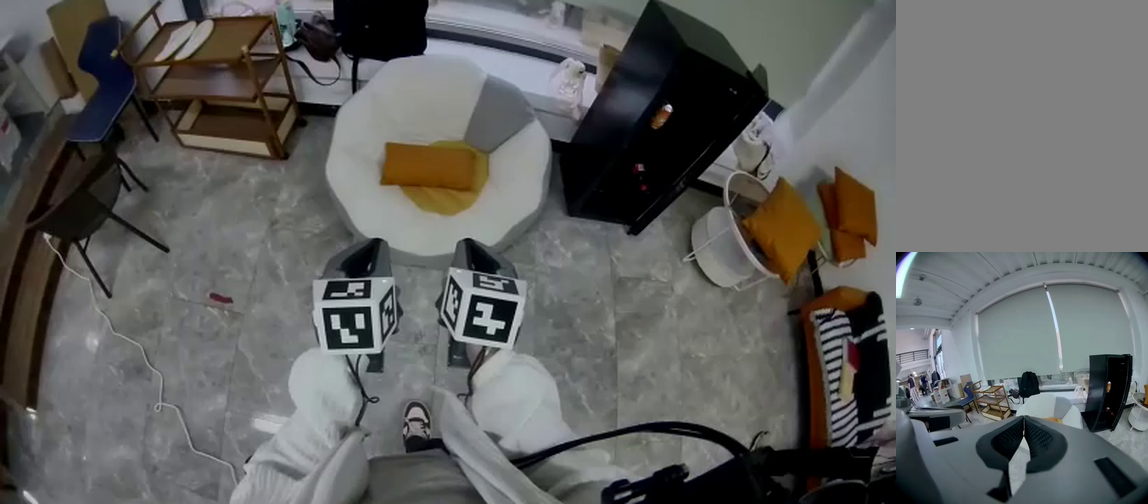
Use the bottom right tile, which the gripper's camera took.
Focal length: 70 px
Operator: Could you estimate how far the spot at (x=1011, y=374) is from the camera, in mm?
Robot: About 1529 mm
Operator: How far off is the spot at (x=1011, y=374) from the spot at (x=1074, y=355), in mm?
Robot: About 1224 mm
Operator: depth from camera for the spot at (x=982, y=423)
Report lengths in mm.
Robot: About 1275 mm
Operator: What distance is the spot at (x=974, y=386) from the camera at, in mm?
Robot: About 1643 mm
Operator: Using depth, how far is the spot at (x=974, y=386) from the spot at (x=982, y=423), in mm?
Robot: About 882 mm
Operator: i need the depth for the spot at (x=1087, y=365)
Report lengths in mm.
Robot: About 997 mm
